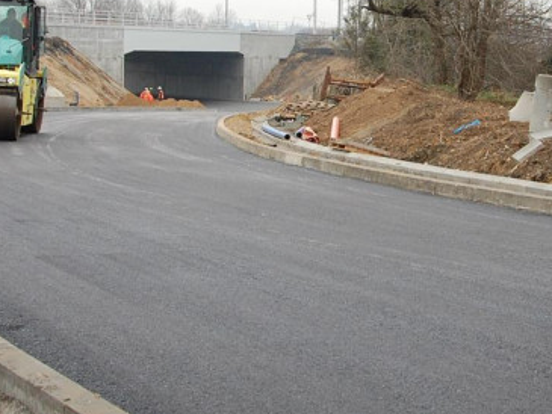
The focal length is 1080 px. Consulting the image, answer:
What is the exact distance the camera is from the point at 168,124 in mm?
30374

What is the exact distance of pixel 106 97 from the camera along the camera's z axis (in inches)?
2419

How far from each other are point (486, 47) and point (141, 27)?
5565 cm

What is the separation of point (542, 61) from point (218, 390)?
24147 mm

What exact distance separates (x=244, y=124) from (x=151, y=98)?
34972 mm

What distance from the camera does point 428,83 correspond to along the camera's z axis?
27810 mm

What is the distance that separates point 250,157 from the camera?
64.2 ft

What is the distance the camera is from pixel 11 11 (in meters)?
22.2

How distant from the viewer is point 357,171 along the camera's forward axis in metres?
16.3

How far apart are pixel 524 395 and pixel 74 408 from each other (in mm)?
2063

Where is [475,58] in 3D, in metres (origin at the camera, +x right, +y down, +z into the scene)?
(4.62, -3.44, 24.43)

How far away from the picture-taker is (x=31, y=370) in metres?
5.13

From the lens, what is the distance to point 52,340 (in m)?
6.29

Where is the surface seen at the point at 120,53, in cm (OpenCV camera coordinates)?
(-1087, -1084, 7619)

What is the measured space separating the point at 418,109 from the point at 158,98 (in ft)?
161

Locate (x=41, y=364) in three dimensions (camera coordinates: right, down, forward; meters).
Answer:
(-1.08, 0.73, 5.24)

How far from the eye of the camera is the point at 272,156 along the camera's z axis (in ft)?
63.8
